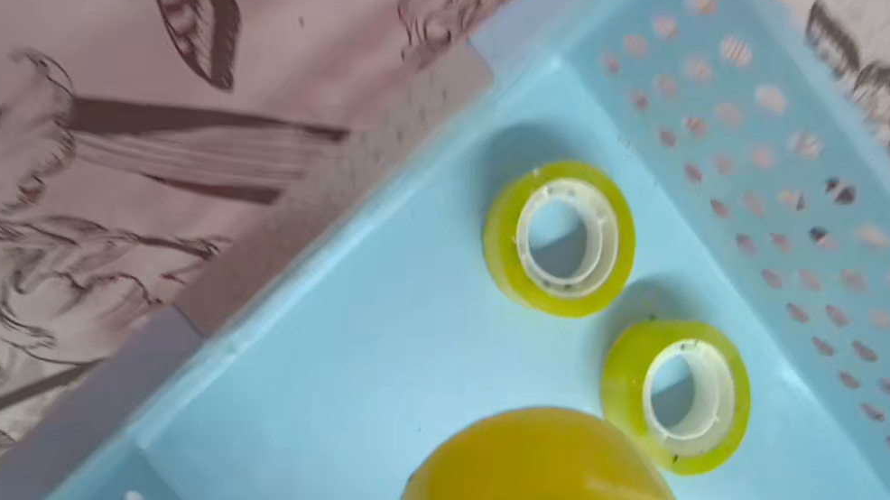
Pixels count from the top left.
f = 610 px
Q: Estimate the small yellow tape roll at (575, 185)'s real width, not how big it looks in the image. A rough figure will do.
A: 5 centimeters or so.
Q: How far into the scene is the small yellow tape roll at (575, 185), counting from the camera? A rough figure will do.
A: 20 centimeters from the camera.
Q: Depth of the big yellow tape roll at (539, 475) from the viewer? A rough figure will do.
A: 9 centimeters from the camera.
